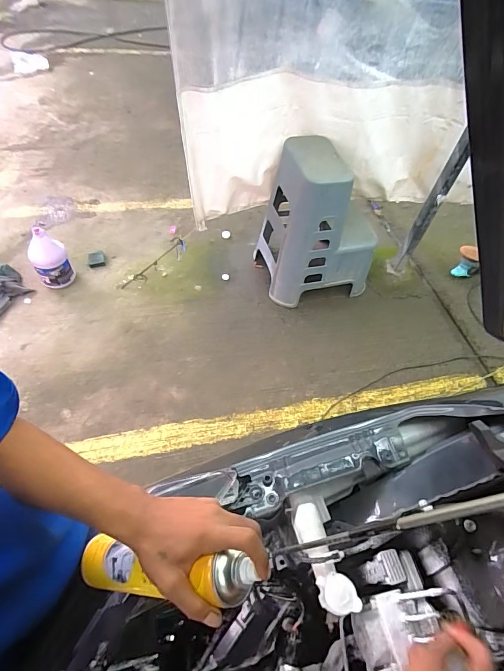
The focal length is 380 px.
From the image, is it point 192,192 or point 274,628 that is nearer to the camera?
point 274,628

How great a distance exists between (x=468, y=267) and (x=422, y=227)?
1.584ft

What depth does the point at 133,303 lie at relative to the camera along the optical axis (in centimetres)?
193.7

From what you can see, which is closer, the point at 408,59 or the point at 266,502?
the point at 266,502

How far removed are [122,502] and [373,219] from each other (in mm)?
2663

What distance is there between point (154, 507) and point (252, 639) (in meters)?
0.40

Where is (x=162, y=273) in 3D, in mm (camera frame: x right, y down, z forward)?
(-487, -335, 2053)

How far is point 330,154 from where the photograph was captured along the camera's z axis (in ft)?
5.15

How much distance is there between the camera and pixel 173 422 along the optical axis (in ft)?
5.09

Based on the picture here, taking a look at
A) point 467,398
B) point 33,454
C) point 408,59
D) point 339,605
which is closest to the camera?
point 33,454

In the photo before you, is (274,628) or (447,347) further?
(447,347)

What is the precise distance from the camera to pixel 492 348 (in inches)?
75.97

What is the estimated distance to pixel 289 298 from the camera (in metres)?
1.95

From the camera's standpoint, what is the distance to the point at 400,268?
2.18 meters

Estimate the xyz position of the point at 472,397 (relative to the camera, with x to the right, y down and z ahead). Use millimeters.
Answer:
(415, 117, 712)

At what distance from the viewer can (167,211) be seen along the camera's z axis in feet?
8.01

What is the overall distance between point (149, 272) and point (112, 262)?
0.23 metres

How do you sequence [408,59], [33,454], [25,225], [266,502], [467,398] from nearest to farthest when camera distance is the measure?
[33,454]
[266,502]
[467,398]
[408,59]
[25,225]

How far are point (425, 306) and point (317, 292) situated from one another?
2.015ft

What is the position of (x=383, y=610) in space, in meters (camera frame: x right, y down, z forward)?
(0.182, 0.381, 0.523)

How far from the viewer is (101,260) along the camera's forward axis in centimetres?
209.6

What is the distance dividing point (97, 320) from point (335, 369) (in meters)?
1.18

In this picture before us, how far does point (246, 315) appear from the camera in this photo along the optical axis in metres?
1.93
